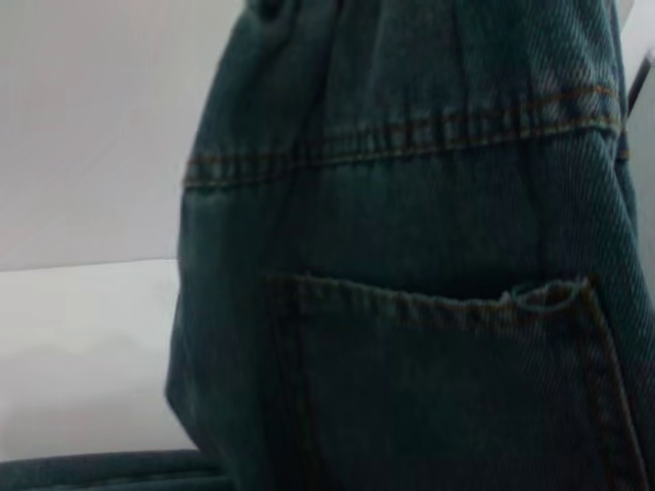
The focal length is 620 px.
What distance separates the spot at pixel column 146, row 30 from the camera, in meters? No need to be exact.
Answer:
0.43
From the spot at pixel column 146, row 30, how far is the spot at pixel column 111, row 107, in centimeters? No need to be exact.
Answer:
6
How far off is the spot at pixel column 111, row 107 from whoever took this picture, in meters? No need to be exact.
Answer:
0.44
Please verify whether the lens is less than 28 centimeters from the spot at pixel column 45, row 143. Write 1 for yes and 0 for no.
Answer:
0
